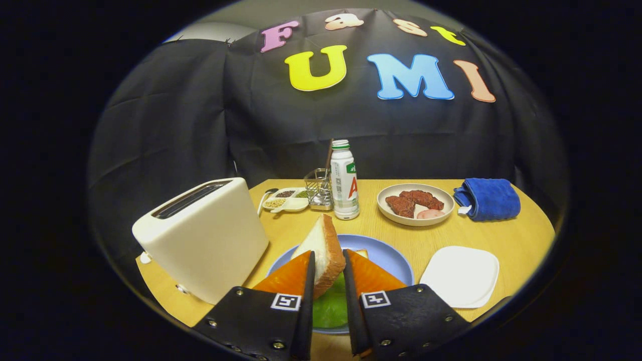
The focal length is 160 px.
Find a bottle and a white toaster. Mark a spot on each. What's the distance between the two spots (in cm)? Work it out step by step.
Bottle: at (342, 161), depth ≈ 34.0 cm
White toaster: at (199, 234), depth ≈ 14.0 cm
Gap across the image ≈ 22.7 cm
Depth gap = 34.0 - 14.0 = 20.0 cm
Straight-line distance = √(gap across the image² + depth gap²) = √(22.7² + 20.0²) = 30.3 cm
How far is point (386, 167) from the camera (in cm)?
64.4
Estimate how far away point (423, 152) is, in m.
0.572
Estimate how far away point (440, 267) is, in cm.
16.8
